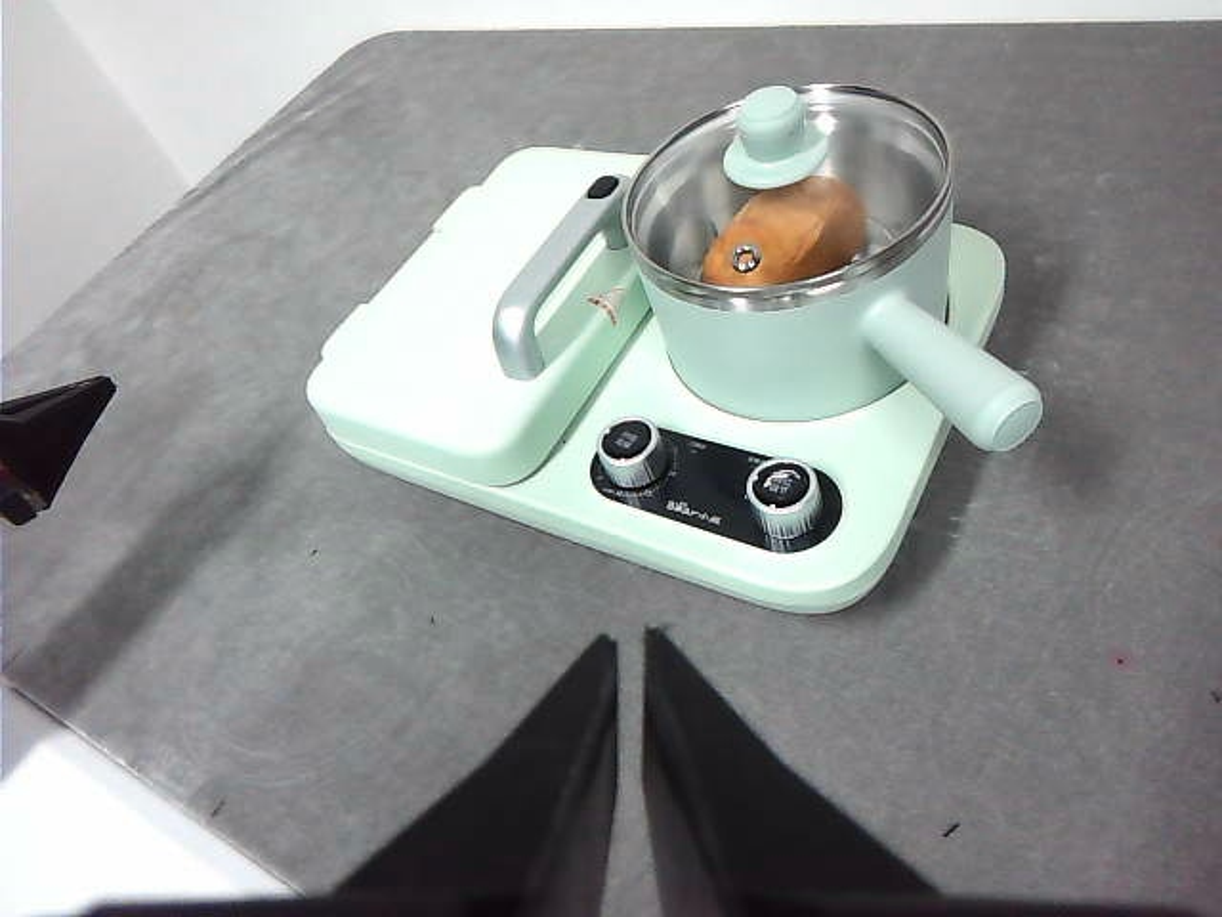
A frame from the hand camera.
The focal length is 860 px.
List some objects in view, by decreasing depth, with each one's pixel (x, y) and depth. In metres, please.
light green electric cooker: [554, 356]; 0.465 m
glass pot lid: [892, 153]; 0.422 m
brown sweet potato: [814, 226]; 0.406 m
light green pot: [839, 342]; 0.392 m

